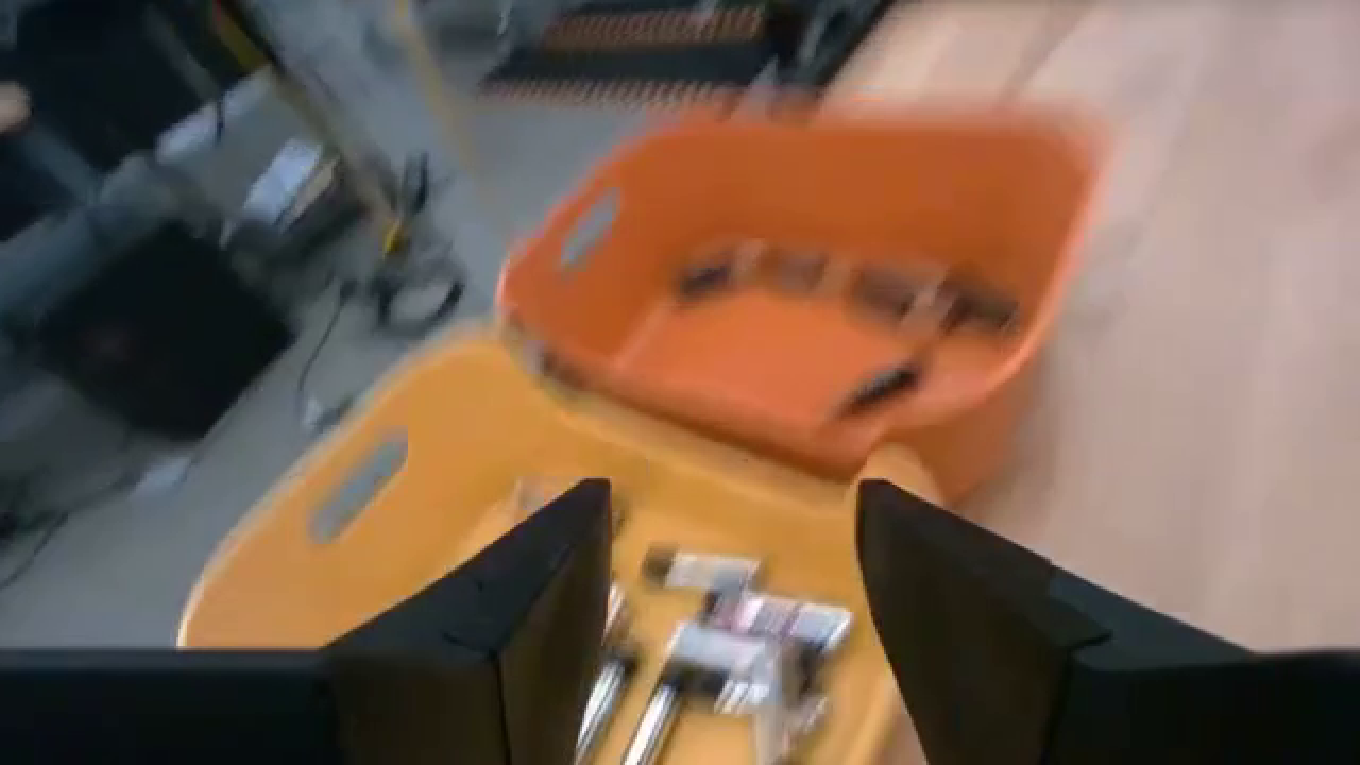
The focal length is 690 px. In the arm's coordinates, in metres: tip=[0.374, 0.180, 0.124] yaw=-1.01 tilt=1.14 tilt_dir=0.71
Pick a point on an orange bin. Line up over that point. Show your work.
Orange bin: pixel (919, 200)
Where the gripper would land: (856, 745)
Gap right in the picture ≈ 0.066 m
Gap up in the picture ≈ 0.198 m
Picture right, in the arm's axes = (cos(yaw), sin(yaw)) = (cos(-1.01), sin(-1.01)) = (0.532, -0.847)
Picture up, in the arm's axes = (-sin(yaw), cos(yaw)) = (0.847, 0.532)
Move = gap right × picture right + gap up × picture up = 0.066 × (0.532, -0.847) + 0.198 × (0.847, 0.532) = (0.203, 0.049) m
Goal = tip + move = (0.374, 0.180) + (0.203, 0.049) = (0.577, 0.229) m
Distance to move = √(0.203² + 0.049²) = 0.209 m
Lined up to begin with (within 0.02 m)? 0.209 ≥ 0.02, so no
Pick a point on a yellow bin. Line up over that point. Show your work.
Yellow bin: pixel (464, 443)
Where the gripper would land: (856, 745)
Gap right in the picture ≈ -0.132 m
Gap up in the picture ≈ 0.115 m
Picture right, in the arm's axes = (cos(yaw), sin(yaw)) = (cos(-1.01), sin(-1.01)) = (0.532, -0.847)
Picture up, in the arm's axes = (-sin(yaw), cos(yaw)) = (0.847, 0.532)
Move = gap right × picture right + gap up × picture up = -0.132 × (0.532, -0.847) + 0.115 × (0.847, 0.532) = (0.027, 0.173) m
Goal = tip + move = (0.374, 0.180) + (0.027, 0.173) = (0.401, 0.353) m
Distance to move = √(0.027² + 0.173²) = 0.175 m
Lined up to begin with (within 0.02 m)? 0.175 ≥ 0.02, so no
